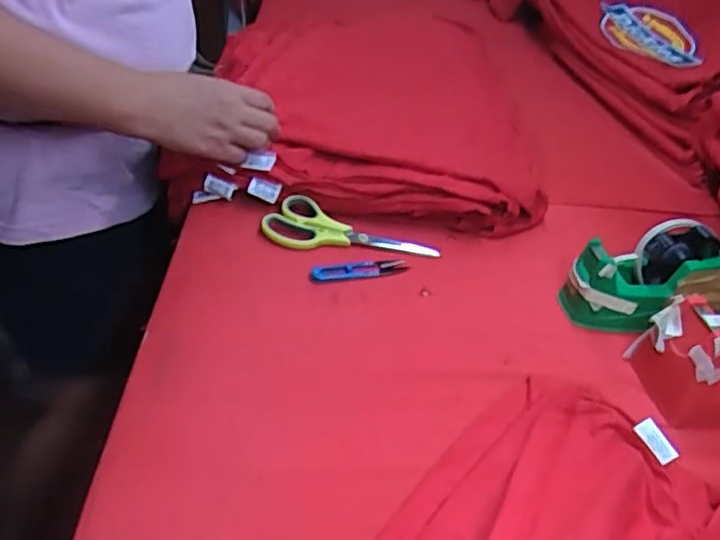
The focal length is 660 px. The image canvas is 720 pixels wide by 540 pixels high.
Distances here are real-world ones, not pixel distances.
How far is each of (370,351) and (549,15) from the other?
2.944 feet

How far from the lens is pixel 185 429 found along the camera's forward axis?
1.629 ft

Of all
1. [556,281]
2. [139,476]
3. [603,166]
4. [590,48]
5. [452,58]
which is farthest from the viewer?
[590,48]

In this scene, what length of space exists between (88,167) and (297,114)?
244mm

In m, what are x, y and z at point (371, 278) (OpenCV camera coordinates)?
(0.012, 0.009, 0.670)

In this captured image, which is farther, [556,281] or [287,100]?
[287,100]

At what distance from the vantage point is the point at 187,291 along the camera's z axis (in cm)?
61.8

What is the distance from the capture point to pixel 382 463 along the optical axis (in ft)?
1.622

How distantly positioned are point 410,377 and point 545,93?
0.668 meters

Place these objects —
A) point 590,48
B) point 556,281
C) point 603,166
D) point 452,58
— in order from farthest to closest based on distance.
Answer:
point 590,48 → point 452,58 → point 603,166 → point 556,281

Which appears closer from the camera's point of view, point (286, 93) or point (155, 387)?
point (155, 387)

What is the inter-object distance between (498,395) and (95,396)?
23.30 inches

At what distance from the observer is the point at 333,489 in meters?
0.469

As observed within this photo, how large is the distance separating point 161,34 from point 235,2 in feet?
2.042

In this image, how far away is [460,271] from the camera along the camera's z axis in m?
0.692

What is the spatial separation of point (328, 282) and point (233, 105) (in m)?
0.208

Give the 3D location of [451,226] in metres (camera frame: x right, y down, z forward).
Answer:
(0.102, -0.049, 0.734)

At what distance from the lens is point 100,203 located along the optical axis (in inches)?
30.62

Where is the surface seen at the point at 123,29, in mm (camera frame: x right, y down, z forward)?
(-250, -254, 694)

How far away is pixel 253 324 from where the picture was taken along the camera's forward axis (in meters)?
0.593

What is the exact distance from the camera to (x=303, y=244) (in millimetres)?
695

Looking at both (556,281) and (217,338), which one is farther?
(556,281)

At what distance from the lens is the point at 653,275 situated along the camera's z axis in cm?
63.4
